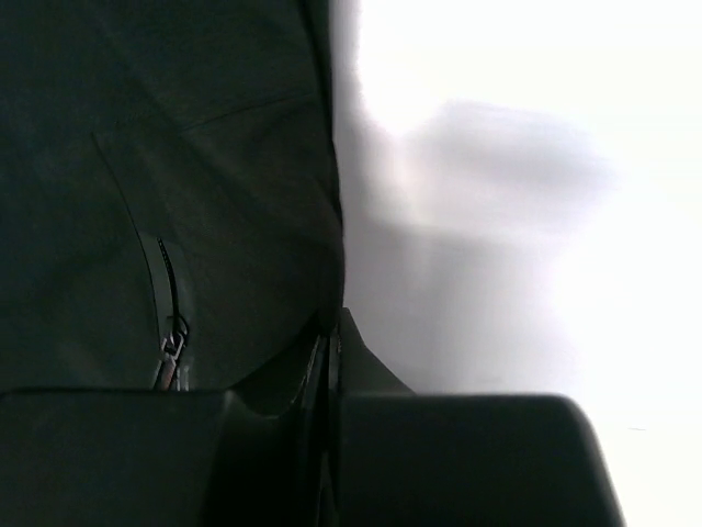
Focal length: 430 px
**If the camera turned away from the jacket at (219, 165) by mistake, from which edge of the view would the jacket at (219, 165) leave, right or left?
A. right B. left**
B

**Suppose a sheet of paper hides the photo's left half. Would most of the jacket at (219, 165) be hidden?
A. no B. yes**
B

**Which way should the short zipper at (172, 347) slide to get closer to the centre of the photo, left or right?
A. left B. right**
B

